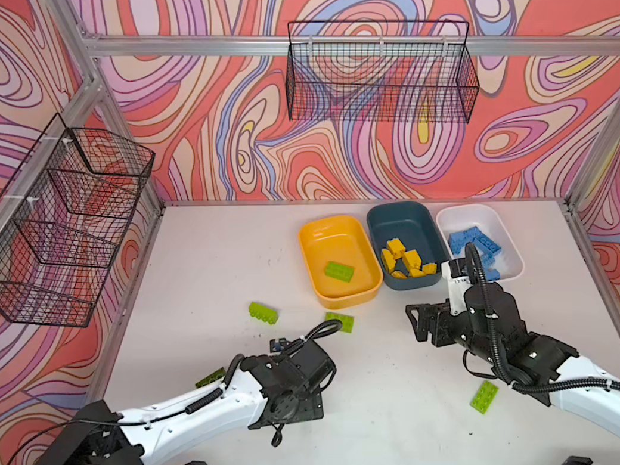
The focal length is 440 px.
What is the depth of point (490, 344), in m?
0.604
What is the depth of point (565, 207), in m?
1.276
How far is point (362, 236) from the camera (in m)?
1.087
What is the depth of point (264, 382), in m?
0.588
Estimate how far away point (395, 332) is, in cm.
97.9
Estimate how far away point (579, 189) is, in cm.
124.4
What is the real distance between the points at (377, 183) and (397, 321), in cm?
43.7
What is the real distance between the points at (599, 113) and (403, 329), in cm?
72.9
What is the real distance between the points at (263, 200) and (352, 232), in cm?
31.1
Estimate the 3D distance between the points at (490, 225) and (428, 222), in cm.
17.1
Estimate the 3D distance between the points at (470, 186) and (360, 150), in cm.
34.2
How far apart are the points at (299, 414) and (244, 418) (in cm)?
21.1
